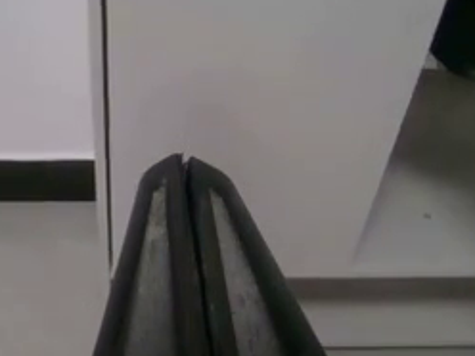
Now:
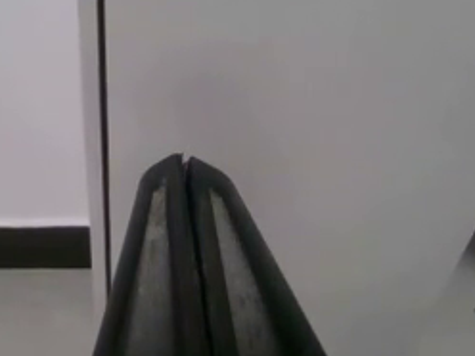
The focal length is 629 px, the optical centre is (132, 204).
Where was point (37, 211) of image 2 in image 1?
[45, 144]
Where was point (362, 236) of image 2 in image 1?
[315, 118]
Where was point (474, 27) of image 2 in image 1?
out of view
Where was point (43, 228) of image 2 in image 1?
[50, 160]
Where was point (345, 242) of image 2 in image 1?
[301, 123]
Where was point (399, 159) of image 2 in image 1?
[339, 48]
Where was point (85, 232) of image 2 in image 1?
[90, 168]
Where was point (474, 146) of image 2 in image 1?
[397, 36]
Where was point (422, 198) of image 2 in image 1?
[360, 83]
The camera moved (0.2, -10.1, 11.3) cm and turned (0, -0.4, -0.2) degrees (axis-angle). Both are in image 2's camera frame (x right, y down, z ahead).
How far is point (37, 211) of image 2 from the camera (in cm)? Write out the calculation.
Same point in image 1: (45, 144)
Lens distortion: small
Corrected for the turn = (45, 144) rotated by (0, 0.4, 0.2) degrees = (50, 144)
Disparity in y = 144 - 211 = -67 px
Pixels from centre = 144 - 204 = -60 px
Depth = (focal length * move down - pixels from centre * move ahead) / disparity = (629 * (-10.1) - (-60) * 11.3) / (-67) = (-6352.9 - (-678)) / (-67) = -5674.9 / (-67) = 84.7 cm
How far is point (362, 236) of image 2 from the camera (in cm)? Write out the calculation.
Same point in image 1: (315, 118)
Lens distortion: small
Corrected for the turn = (315, 118) rotated by (0, 0.4, 0.2) degrees = (320, 118)
Disparity in y = 118 - 236 = -118 px
Pixels from centre = 118 - 204 = -86 px
Depth = (focal length * move down - pixels from centre * move ahead) / disparity = (629 * (-10.1) - (-86) * 11.3) / (-118) = (-6352.9 - (-971.8)) / (-118) = -5381.1 / (-118) = 45.6 cm
